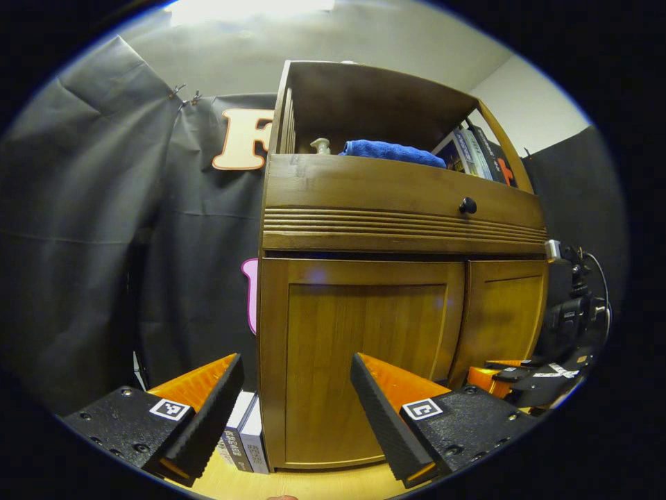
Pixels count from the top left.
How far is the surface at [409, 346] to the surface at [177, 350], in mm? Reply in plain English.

In the real scene, the surface at [409, 346] and the surface at [177, 350] are separated by 605 mm, point to point.

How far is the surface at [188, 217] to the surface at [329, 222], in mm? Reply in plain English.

In the real scene, the surface at [188, 217] and the surface at [329, 222] are separated by 516 mm, point to point.

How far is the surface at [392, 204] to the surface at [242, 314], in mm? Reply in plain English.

In the real scene, the surface at [392, 204] and the surface at [242, 314] are separated by 531 mm, point to point.

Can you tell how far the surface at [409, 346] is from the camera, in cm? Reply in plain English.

The surface at [409, 346] sits 26.8 cm from the camera.

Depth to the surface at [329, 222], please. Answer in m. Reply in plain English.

Along the camera's viewing axis, the surface at [329, 222] is 0.256 m out.

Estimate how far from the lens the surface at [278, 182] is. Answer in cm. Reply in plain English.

The surface at [278, 182] is at a depth of 25.7 cm.

